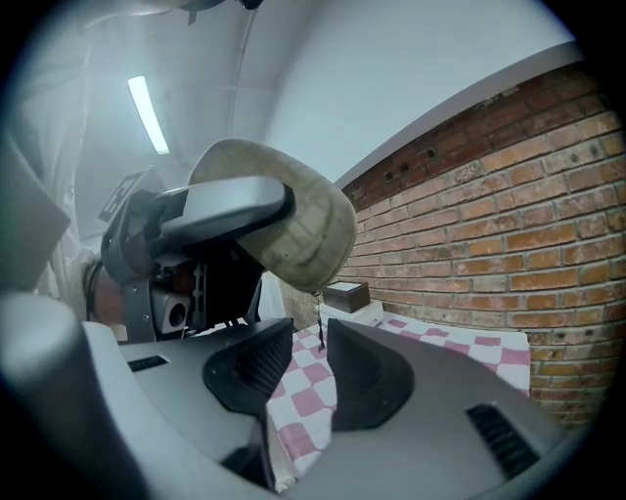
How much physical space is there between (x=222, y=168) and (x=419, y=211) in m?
0.599

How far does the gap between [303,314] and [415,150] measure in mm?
1772

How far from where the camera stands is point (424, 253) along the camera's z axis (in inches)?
18.86

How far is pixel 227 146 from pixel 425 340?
66.1 cm

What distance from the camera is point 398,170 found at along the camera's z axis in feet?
1.675

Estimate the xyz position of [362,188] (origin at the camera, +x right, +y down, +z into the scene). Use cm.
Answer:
(24.4, -30.3, 69.7)

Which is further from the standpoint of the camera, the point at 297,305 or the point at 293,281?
the point at 297,305

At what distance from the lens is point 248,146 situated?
0.380 ft

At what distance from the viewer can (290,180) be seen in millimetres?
109

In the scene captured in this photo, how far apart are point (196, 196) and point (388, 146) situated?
1.922 ft

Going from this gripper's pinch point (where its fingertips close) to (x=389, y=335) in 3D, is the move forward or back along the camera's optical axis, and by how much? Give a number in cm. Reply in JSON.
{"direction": "back", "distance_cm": 5.2}

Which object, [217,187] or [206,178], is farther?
[206,178]

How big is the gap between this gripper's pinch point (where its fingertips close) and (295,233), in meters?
0.064

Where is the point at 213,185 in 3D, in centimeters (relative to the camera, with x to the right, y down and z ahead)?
(-7.4, -4.7, 9.2)

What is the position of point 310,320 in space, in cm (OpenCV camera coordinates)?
(-3.7, 78.3, 151.8)

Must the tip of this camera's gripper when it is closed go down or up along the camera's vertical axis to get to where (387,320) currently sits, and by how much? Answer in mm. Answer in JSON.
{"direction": "down", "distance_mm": 268}

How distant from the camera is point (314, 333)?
0.630 meters

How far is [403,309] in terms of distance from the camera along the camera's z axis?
574 millimetres

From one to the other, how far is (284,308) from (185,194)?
261.5 centimetres

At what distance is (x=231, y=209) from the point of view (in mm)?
92

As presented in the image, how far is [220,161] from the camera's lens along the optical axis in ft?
0.382

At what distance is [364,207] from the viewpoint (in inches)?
27.96

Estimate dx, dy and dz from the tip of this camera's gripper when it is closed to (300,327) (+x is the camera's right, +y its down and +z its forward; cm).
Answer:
(-17.0, 100.3, 173.7)

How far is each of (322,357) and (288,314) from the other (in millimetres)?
2042

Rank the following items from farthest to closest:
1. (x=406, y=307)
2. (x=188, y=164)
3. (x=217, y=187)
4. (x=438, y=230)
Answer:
(x=188, y=164)
(x=406, y=307)
(x=438, y=230)
(x=217, y=187)

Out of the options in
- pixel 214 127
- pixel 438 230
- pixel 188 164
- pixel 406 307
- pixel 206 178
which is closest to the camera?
pixel 206 178

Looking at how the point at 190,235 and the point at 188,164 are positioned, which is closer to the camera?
the point at 190,235
